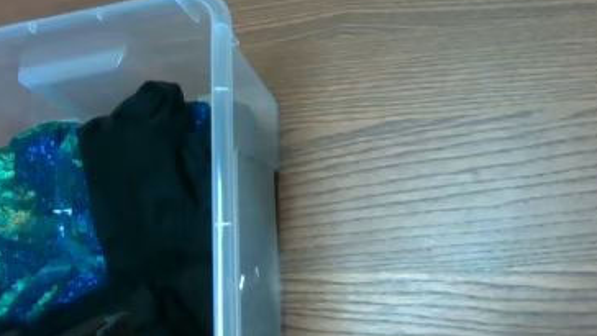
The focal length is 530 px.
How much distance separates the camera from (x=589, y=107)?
1.235 ft

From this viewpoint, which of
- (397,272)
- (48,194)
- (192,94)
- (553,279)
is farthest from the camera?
(192,94)

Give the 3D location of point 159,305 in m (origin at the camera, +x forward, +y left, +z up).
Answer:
(0.380, 0.091, -0.093)

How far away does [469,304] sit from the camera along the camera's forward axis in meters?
0.374

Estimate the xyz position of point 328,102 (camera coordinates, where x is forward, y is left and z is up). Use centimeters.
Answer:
(44.9, -2.7, 5.5)

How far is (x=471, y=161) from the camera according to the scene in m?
0.397

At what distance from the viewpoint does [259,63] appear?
0.480 meters

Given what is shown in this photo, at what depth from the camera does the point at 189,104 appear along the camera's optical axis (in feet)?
1.443

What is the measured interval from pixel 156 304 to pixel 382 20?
0.932 ft

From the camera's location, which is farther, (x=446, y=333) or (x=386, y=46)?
(x=386, y=46)

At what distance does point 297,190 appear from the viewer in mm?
439

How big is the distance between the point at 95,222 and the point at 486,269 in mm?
282

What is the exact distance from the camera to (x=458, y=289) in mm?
379

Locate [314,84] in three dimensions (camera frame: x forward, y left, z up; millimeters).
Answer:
(457, -15, 72)

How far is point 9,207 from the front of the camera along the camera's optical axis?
0.438 meters

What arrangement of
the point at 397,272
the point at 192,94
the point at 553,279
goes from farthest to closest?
the point at 192,94, the point at 397,272, the point at 553,279

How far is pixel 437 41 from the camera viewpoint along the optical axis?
0.429 meters

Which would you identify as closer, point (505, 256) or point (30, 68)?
point (505, 256)

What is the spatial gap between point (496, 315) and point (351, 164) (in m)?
0.159

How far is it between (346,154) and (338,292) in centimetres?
10.8

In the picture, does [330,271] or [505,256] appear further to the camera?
[330,271]

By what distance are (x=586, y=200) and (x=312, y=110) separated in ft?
0.748

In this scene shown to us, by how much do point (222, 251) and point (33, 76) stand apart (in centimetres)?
22.6
